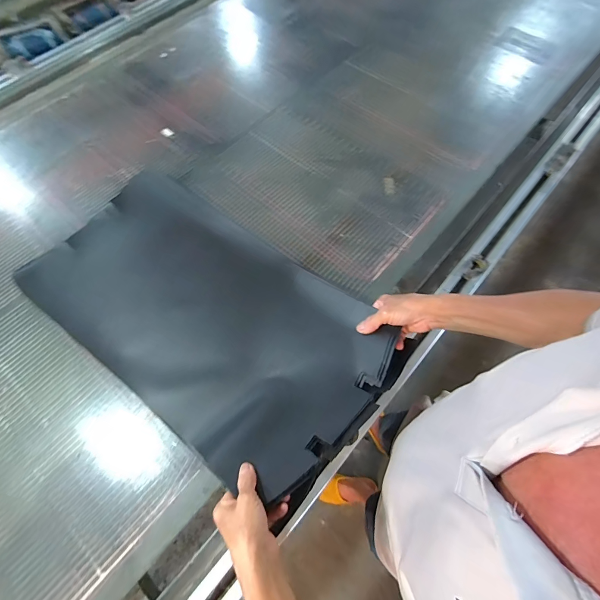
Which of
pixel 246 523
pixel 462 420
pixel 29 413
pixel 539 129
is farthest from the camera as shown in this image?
pixel 539 129

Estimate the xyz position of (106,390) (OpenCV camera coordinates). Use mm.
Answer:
(-354, 165, 581)

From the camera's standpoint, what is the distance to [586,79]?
905 millimetres

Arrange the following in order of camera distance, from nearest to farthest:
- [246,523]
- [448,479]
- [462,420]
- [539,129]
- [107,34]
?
1. [448,479]
2. [462,420]
3. [246,523]
4. [539,129]
5. [107,34]

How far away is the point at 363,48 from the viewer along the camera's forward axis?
3.292 feet

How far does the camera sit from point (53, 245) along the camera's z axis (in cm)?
71.9

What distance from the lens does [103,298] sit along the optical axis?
637mm

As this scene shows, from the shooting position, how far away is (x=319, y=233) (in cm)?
72.5

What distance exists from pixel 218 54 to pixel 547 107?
1.023 metres

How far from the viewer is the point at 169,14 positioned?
121.4 centimetres

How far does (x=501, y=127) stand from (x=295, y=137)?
0.562 metres

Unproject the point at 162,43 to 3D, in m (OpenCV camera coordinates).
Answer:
(-0.477, -0.890, 1.104)

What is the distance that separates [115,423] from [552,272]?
1894 millimetres

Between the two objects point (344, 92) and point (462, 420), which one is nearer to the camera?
point (462, 420)

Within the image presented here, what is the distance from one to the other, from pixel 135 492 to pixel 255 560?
0.896ft

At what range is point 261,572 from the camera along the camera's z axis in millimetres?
342

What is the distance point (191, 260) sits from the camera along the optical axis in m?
0.678

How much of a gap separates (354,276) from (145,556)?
0.592m

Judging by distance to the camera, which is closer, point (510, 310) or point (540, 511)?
point (540, 511)

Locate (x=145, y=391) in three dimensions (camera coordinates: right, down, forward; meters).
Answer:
(-0.278, 0.164, 0.571)

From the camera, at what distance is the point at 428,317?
0.492 m

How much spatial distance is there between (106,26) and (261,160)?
0.907 m

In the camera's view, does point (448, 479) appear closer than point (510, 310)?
Yes
